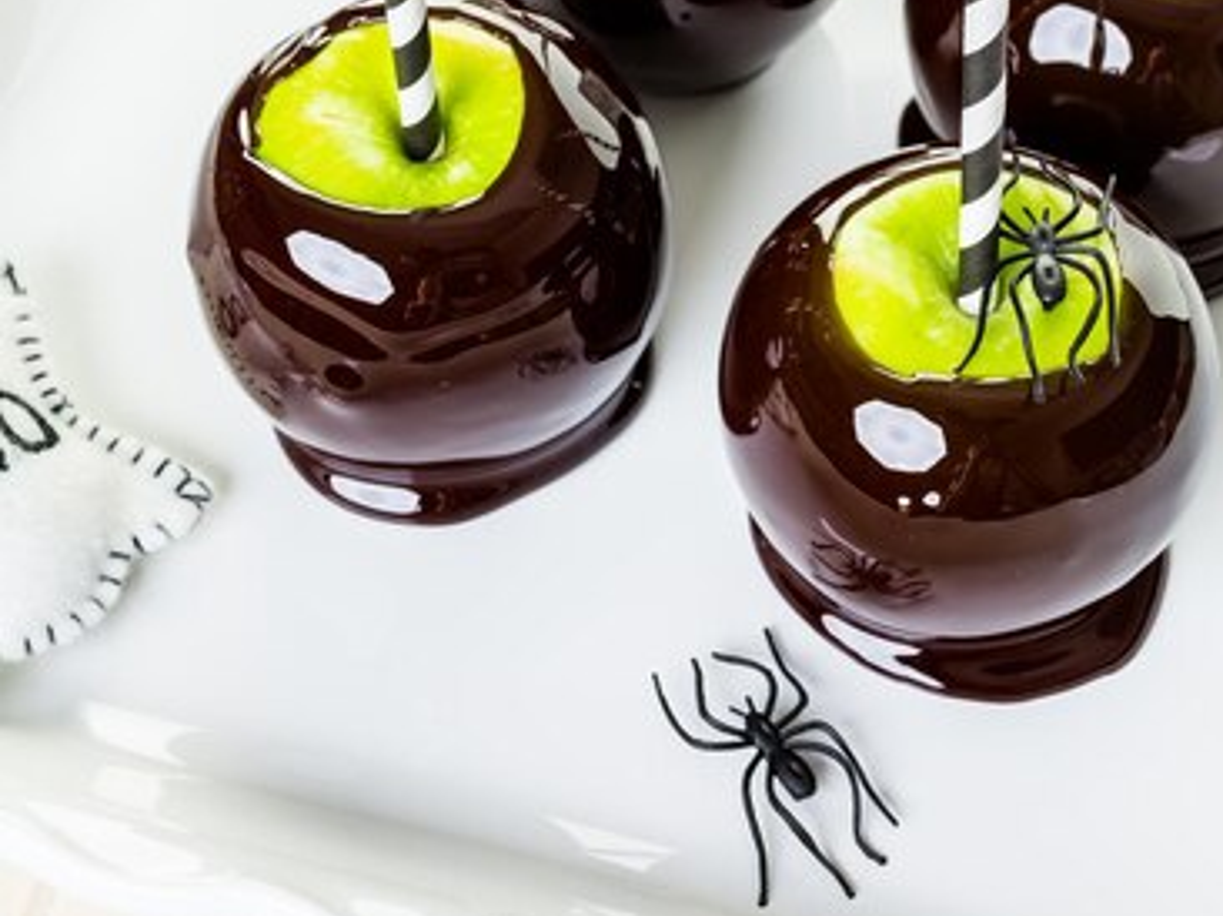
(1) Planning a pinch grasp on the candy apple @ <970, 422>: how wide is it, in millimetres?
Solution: 76 mm
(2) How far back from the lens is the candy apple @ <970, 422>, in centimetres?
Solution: 58.2 cm
